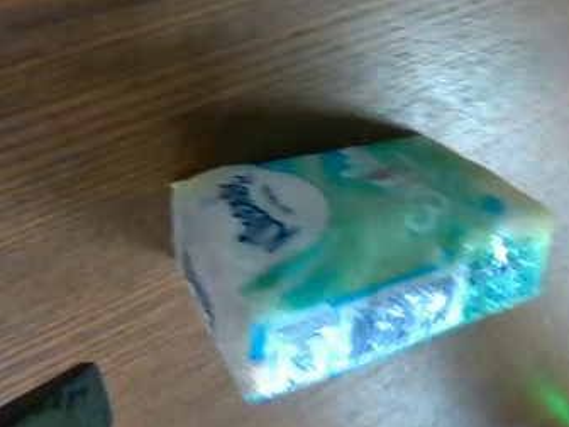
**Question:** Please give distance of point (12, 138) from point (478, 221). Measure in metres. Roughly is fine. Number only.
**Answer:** 0.10

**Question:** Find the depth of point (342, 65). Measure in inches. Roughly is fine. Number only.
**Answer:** 5

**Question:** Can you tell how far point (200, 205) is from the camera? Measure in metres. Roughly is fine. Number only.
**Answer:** 0.12

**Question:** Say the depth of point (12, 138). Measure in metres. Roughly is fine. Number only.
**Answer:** 0.12

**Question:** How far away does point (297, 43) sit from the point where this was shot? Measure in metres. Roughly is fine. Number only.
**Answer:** 0.13

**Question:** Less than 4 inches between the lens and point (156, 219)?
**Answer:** no

